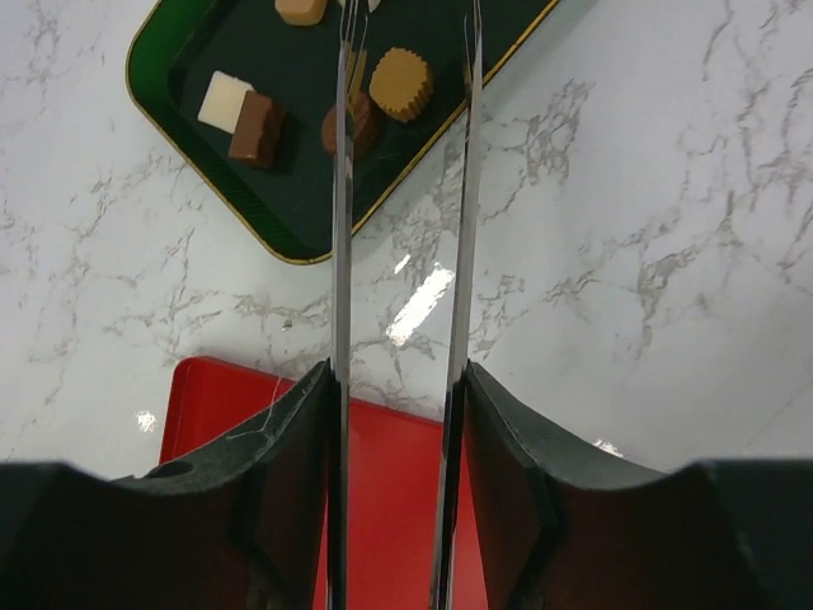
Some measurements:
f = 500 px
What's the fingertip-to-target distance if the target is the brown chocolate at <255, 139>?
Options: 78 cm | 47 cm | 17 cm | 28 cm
17 cm
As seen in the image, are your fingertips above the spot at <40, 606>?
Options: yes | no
yes
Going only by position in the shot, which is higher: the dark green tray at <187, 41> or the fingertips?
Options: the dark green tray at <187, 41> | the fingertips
the dark green tray at <187, 41>
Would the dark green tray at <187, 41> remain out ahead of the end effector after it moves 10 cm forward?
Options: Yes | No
Yes
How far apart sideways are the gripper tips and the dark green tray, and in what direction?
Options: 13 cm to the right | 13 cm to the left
13 cm to the left
